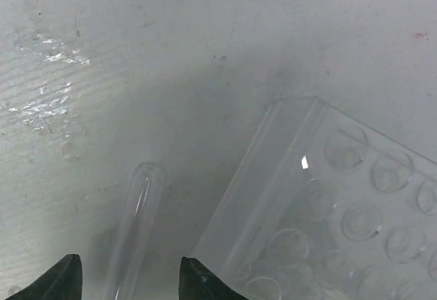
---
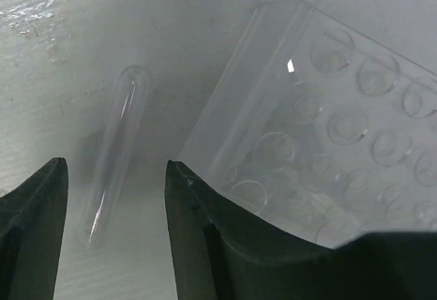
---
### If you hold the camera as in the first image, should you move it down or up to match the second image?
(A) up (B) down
(B)

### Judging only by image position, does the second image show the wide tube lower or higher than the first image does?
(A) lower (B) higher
(B)

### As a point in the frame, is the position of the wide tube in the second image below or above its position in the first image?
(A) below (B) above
(B)

